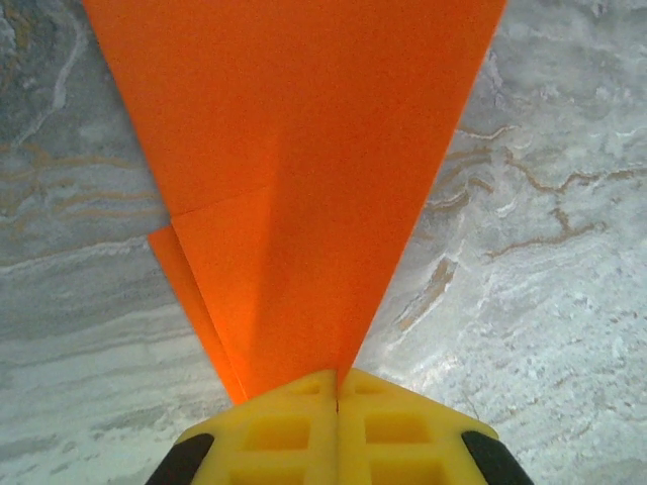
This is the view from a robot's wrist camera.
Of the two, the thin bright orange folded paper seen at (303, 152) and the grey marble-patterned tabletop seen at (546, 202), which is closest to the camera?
the thin bright orange folded paper

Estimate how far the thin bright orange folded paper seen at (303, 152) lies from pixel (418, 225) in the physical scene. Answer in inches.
roughly 1.5 in

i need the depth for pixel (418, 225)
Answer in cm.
roughly 10.7 cm

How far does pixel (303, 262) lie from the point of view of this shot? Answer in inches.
roughly 3.6 in

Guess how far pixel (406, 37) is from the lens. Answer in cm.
roughly 10.1 cm

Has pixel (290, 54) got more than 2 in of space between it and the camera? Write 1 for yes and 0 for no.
1

